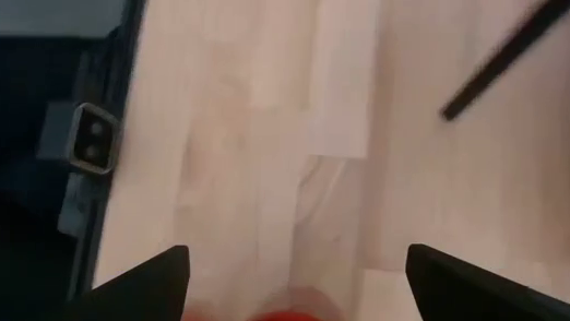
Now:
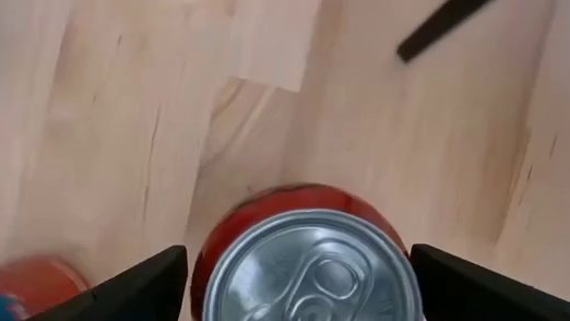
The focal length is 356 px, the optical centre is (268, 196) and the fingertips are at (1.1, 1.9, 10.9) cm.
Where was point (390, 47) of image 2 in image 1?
[432, 112]
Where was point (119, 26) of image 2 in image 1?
[224, 132]
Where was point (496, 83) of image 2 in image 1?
[536, 125]
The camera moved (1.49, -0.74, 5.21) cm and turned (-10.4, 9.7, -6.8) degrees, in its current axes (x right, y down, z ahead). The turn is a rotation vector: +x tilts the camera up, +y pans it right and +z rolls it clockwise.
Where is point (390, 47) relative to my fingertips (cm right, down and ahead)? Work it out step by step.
In image 1: (432, 112)
Lens distortion: small, but the parallax is too slight for a reliable depth
Estimated depth ≈ 21.1 cm
Right of the camera = (x − centre x) × depth / focal length = (390 − 268) × 21.1 / 356 = 7.2 cm
Down from the camera = (y − centre y) × depth / focal length = (47 − 196) × 21.1 / 356 = -8.8 cm
Offset = (right, down, depth) − fingertips = (7.2, -8.8, 21.1) − (1.1, 1.9, 10.9) = (6.1, -10.7, 10.2) cm
Between the fingers? no
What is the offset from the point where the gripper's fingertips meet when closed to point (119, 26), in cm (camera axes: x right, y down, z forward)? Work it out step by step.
In image 1: (224, 132)
Lens distortion: small
Corrected for the turn = (224, 132) rotated by (10.4, -9.7, 6.8) degrees = (170, 49)
Disparity in x = 170 − 119 = 51 px
Pixels from centre = 170 − 268 = -98 px
Depth = (focal length × move right − pixels from centre × move ahead) / disparity = (356 × 1.49 − (-98) × 5.21) / 51 = (530.44 − (-510.58)) / 51 = 1041.02 / 51 = 20.4 cm
Right of the camera ≈ -8.6 cm
Down from the camera ≈ -9.9 cm
Offset = (right, down, depth) − fingertips = (-8.6, -9.9, 20.4) − (1.1, 1.9, 10.9) = (-9.7, -11.8, 9.5) cm
Between the fingers? no
